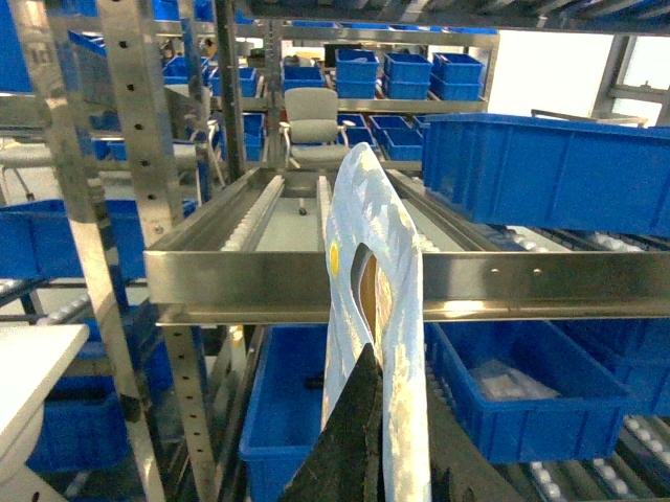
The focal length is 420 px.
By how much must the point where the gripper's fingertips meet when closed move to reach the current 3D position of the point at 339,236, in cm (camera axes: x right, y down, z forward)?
(-1.0, -3.1, 3.0)

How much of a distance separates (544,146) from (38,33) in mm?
695

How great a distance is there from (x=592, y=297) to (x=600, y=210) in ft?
0.626

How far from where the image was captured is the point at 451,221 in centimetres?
77.5

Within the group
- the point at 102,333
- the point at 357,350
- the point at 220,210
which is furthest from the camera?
the point at 220,210

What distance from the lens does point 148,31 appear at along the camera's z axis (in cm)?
52.5

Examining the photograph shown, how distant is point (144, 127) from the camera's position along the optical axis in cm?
56.6

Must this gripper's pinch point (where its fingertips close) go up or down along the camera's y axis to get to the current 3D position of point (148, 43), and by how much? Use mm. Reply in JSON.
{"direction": "up", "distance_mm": 301}

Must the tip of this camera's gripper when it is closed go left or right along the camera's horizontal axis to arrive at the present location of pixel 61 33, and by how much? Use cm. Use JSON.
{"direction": "left", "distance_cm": 34.5}

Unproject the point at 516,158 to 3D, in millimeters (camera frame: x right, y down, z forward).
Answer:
(275, -163, 656)

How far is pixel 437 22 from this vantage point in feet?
3.937

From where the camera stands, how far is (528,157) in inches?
25.79

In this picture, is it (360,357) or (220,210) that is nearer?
(360,357)

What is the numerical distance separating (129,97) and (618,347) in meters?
1.149

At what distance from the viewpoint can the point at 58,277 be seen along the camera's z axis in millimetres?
1107

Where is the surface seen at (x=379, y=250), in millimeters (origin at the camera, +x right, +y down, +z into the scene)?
(9, -2, 96)

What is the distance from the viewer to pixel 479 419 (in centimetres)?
88.9

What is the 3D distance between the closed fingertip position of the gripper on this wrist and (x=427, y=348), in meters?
1.194

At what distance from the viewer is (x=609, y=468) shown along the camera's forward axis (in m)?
0.918

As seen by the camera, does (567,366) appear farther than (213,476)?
Yes

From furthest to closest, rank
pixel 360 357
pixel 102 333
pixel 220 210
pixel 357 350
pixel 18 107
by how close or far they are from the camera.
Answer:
pixel 220 210, pixel 102 333, pixel 18 107, pixel 357 350, pixel 360 357

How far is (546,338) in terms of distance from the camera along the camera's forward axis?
1192mm

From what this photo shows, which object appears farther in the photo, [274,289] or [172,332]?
[172,332]

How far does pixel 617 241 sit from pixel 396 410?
2.588 feet

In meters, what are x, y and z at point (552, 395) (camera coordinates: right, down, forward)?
(0.559, 0.359, 1.107)

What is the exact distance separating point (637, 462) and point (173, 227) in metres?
1.111

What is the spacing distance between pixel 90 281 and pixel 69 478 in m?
0.630
